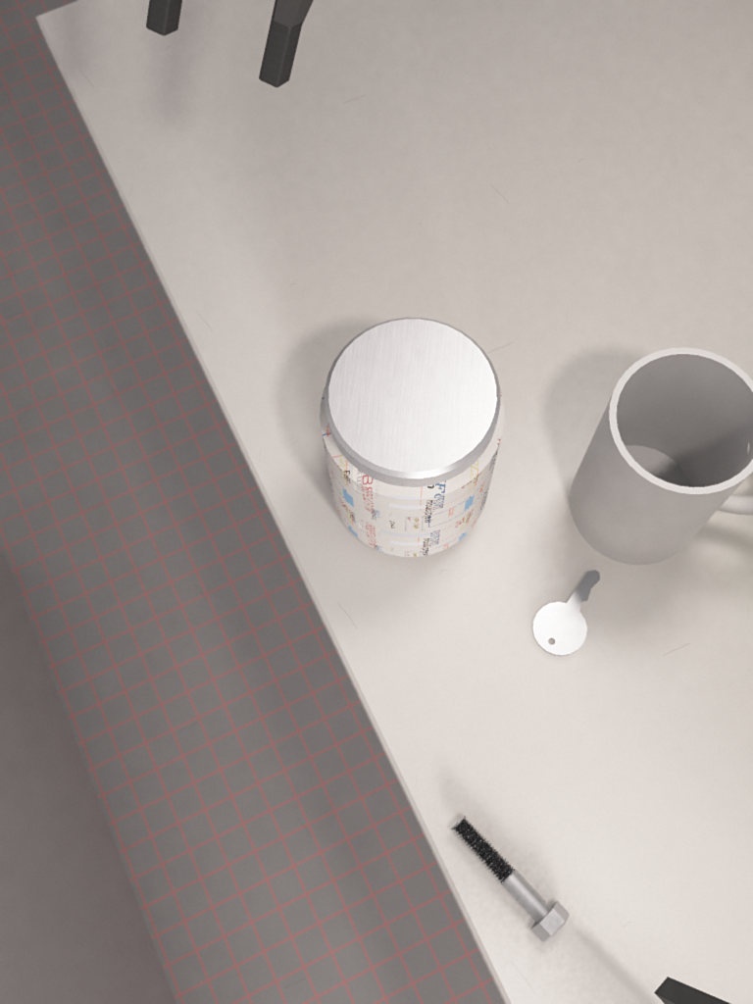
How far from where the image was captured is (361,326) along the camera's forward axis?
0.59 m

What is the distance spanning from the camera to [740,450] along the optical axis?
48.0 centimetres

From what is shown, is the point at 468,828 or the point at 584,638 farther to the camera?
the point at 584,638

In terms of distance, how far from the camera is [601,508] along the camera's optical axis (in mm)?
505

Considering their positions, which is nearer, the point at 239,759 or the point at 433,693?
the point at 433,693

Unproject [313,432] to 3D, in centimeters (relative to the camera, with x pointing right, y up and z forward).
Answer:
(-3.5, 3.8, 57.5)

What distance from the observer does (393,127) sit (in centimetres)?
63.8

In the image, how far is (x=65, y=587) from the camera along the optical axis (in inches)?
55.12

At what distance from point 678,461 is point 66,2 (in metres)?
1.56

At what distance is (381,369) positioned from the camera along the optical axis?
0.46 m

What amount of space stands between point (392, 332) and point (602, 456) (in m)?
0.11

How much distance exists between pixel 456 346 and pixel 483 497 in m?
0.09

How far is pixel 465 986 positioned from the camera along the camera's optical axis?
1.23 meters

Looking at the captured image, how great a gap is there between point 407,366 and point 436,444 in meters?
0.04

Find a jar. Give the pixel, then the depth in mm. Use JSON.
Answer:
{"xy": [411, 434], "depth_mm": 447}

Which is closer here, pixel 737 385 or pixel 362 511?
pixel 737 385

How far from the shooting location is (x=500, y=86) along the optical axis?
0.65 metres

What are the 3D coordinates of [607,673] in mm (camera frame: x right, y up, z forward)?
(116, -86, 529)
